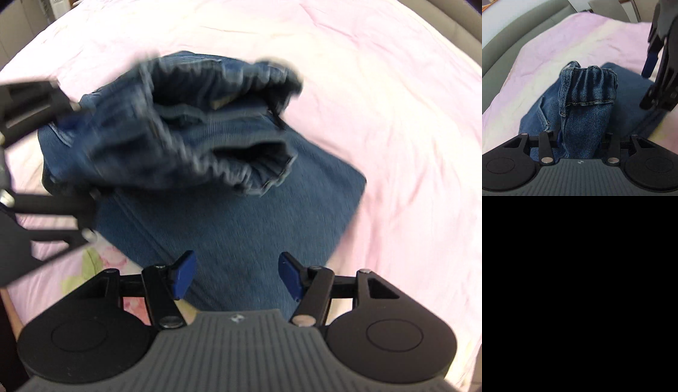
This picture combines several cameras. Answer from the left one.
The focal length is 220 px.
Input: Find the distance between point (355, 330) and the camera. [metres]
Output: 0.049
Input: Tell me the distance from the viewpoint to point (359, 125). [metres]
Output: 0.274
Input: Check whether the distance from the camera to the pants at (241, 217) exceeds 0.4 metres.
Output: no
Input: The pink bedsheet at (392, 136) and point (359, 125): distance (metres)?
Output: 0.062
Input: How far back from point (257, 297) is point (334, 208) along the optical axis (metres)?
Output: 0.032
